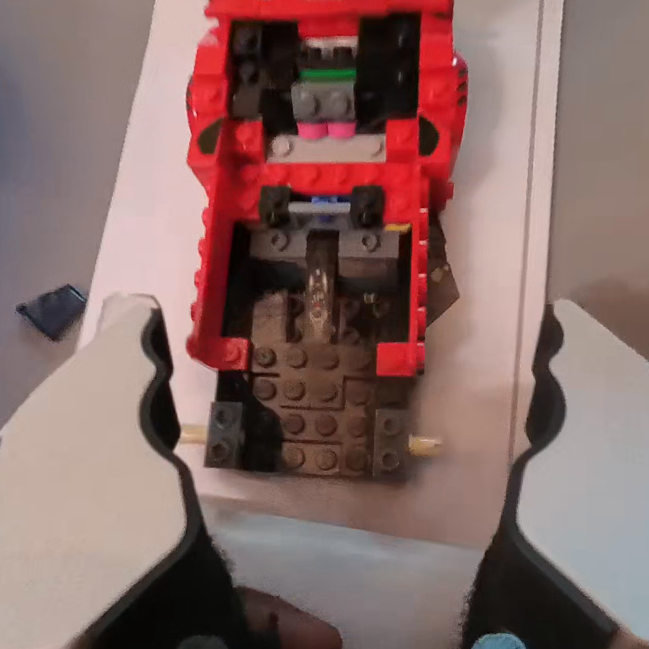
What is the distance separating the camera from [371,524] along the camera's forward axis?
0.144m

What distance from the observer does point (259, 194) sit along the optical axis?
0.153m

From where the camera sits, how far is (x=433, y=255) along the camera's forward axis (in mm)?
158

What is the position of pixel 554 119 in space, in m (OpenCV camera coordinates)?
(0.067, -0.059, 0.164)

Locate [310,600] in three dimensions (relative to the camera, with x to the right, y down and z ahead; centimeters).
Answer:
(-0.3, 6.7, 13.7)

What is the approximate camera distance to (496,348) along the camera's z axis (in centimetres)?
15.0

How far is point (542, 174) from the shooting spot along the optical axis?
160mm

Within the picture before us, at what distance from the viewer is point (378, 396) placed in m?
0.143

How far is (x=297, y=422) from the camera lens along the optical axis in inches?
5.65

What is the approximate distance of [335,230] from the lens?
151 mm

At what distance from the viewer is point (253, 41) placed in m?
0.152
